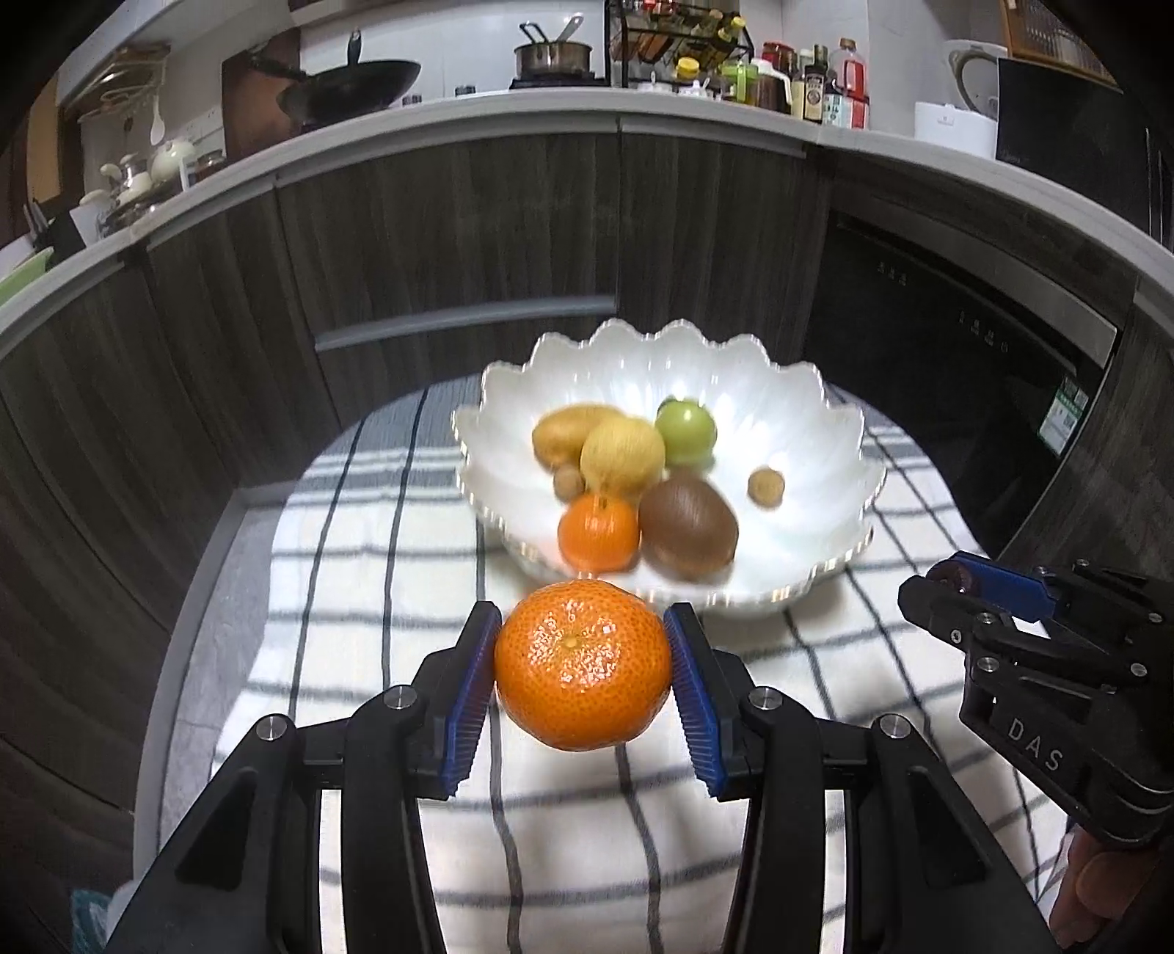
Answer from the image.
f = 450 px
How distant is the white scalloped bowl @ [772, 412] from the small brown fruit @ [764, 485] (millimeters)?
85
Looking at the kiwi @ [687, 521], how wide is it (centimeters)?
5.5
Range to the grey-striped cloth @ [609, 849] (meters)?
0.159
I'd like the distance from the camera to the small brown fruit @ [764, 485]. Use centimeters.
29.5
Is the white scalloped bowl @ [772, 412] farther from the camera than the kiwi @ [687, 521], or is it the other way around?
white scalloped bowl
